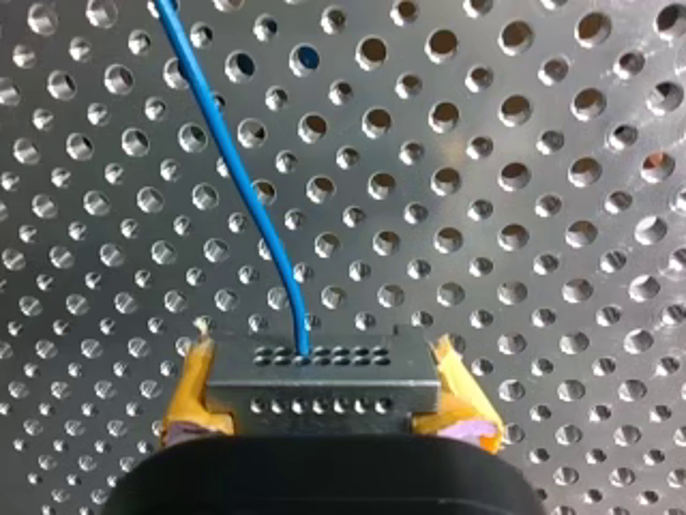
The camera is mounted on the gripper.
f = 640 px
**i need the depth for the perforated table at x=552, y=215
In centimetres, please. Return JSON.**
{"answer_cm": 20.6}

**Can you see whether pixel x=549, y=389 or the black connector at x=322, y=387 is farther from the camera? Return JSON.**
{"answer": "pixel x=549, y=389"}

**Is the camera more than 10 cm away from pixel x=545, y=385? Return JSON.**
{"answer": true}

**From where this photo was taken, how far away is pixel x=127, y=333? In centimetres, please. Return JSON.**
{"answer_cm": 24.7}

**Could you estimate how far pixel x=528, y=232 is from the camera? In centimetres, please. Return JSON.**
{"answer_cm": 21.0}

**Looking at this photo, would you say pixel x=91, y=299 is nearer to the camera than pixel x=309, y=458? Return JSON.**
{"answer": false}

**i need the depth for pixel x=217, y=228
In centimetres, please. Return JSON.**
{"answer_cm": 22.2}

